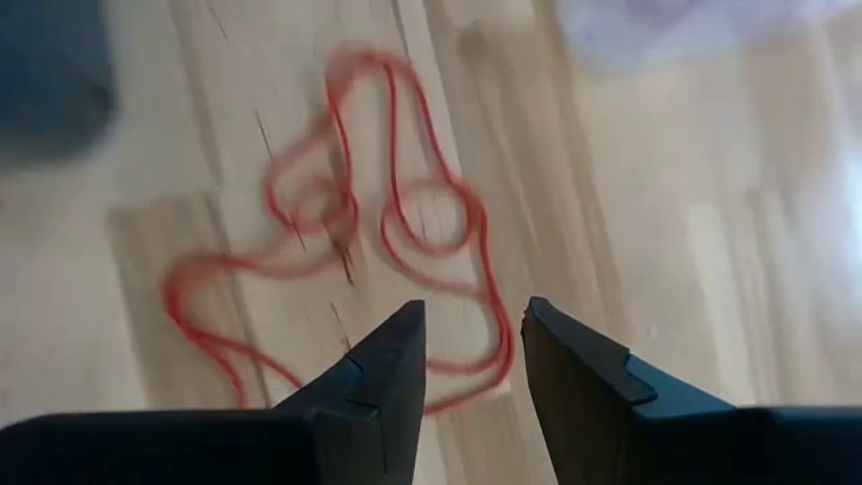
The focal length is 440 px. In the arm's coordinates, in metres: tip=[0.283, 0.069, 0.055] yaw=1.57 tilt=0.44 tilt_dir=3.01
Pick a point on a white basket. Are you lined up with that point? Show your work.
White basket: pixel (629, 34)
Spot straight below the gripper: (457, 302)
Error right in the picture: about 0.072 m
Error up in the picture: about 0.111 m
Picture right, in the arm's axes = (cos(yaw), sin(yaw)) = (cos(1.57), sin(1.57)) = (0.001, 1.000)
Picture up, in the arm's axes = (-sin(yaw), cos(yaw)) = (-1.000, 0.001)
Move = error right * picture right + error up * picture up = 0.072 * (0.001, 1.000) + 0.111 * (-1.000, 0.001) = (-0.111, 0.072) m
Goal = tip + move = (0.283, 0.069) + (-0.111, 0.072) = (0.172, 0.141) m
Distance to move = sqrt((-0.111)^2 + 0.072^2) = 0.132 m
Lined up (within 0.02 m)? 0.132 >= 0.02, so no
